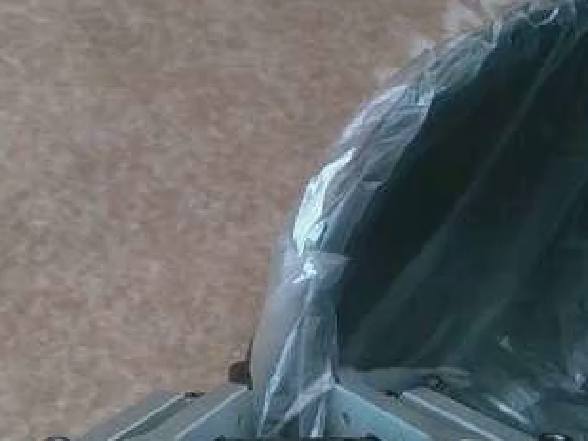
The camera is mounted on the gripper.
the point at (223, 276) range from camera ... 45.1 centimeters.
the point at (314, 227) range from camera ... 16.7 centimeters.
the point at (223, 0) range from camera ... 54.2 centimeters.
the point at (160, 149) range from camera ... 47.7 centimeters.
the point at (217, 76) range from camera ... 51.2 centimeters.
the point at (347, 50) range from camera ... 55.3 centimeters.
